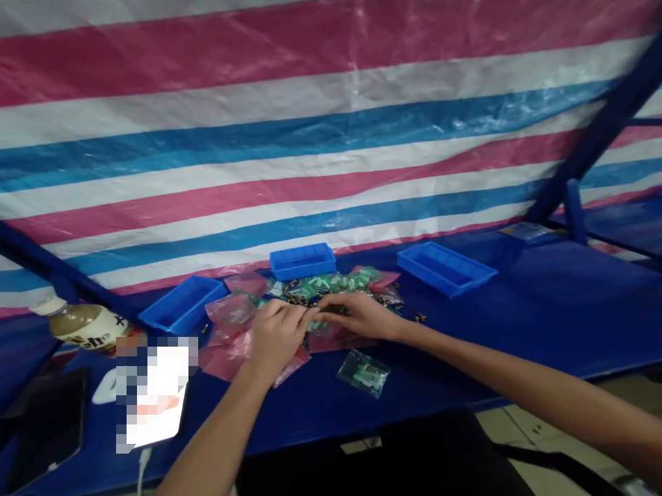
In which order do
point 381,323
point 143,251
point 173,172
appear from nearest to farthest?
point 381,323 → point 173,172 → point 143,251

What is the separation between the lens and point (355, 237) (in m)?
0.59

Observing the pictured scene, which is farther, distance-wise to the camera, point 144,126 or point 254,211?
point 254,211

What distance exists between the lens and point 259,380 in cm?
26.7

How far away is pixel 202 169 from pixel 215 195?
0.221 ft

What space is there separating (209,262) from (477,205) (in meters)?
0.69

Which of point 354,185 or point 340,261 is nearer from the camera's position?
point 354,185

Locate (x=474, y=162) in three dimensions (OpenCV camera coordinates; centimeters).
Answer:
(30.8, -24.8, 52.8)

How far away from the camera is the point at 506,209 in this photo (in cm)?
64.0

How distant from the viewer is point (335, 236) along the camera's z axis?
0.58 metres

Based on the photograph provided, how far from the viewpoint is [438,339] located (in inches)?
11.89

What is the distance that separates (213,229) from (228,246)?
0.07m

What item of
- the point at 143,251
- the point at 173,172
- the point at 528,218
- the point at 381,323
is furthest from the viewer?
the point at 528,218

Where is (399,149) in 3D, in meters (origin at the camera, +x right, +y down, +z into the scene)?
(0.125, -0.248, 0.437)

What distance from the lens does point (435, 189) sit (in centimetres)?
55.8

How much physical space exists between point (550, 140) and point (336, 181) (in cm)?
45.1

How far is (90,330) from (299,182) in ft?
1.62

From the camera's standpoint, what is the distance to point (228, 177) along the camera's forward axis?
16.30 inches

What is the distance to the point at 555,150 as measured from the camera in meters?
0.54

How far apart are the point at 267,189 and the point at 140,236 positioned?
0.30m

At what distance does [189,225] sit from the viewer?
44.4cm

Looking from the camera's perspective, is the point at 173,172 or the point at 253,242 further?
the point at 253,242

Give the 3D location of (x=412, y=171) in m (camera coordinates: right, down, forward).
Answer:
(0.171, -0.216, 0.499)
